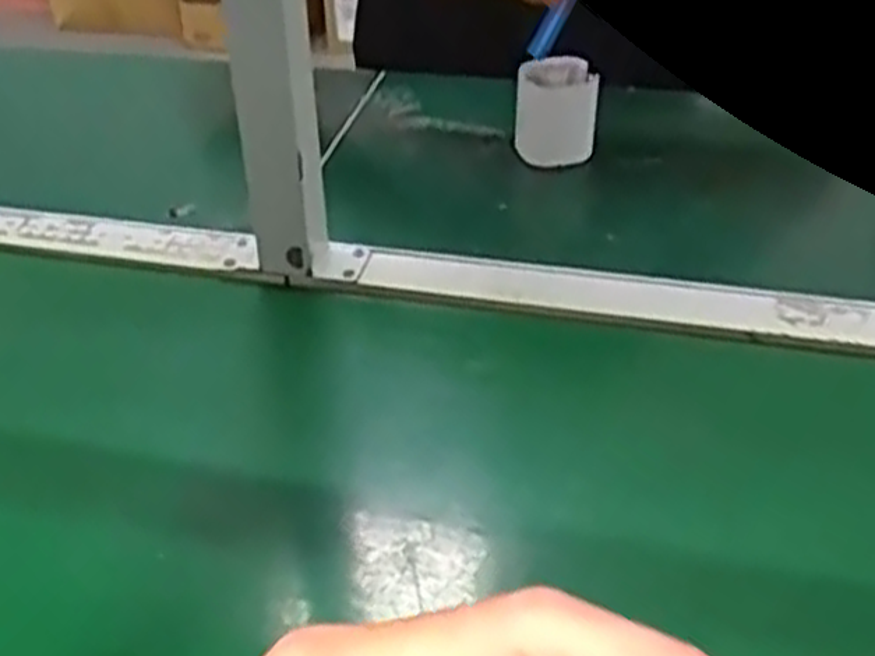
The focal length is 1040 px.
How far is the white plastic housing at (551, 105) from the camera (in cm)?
78.6
